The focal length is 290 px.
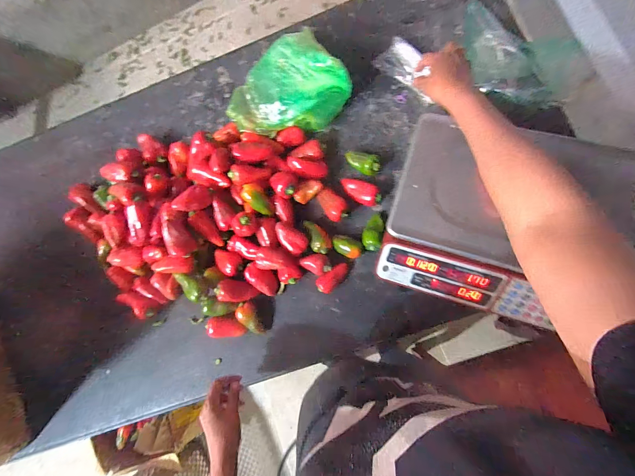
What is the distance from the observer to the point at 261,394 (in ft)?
4.377

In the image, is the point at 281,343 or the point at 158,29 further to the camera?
the point at 158,29

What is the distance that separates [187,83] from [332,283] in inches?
23.63

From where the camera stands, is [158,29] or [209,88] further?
[158,29]

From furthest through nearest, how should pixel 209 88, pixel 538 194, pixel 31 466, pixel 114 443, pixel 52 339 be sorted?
pixel 31 466 → pixel 114 443 → pixel 52 339 → pixel 209 88 → pixel 538 194

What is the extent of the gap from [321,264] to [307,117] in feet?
0.996

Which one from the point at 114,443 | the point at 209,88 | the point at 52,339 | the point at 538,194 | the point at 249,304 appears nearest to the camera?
the point at 538,194

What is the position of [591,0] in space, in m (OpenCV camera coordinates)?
(0.450, -0.391, 0.476)

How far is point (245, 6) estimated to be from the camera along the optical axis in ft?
4.986

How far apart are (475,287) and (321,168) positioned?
0.373 m

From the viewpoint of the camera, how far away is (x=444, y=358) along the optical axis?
1247 millimetres

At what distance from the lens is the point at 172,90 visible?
708 millimetres

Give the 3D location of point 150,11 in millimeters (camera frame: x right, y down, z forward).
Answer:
(-883, -1202, 1534)

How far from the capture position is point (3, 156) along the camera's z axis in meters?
0.737

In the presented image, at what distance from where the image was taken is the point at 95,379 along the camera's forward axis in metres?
0.654

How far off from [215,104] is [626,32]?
0.761 metres

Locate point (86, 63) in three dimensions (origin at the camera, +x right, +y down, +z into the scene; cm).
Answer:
(-120.8, -91.4, 151.6)

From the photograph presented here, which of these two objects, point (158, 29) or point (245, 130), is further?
point (158, 29)

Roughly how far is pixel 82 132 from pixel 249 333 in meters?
0.659

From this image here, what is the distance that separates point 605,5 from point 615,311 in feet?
1.811

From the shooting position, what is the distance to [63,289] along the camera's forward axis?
841mm

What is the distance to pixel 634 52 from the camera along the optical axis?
1.469 ft

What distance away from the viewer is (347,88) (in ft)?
1.954
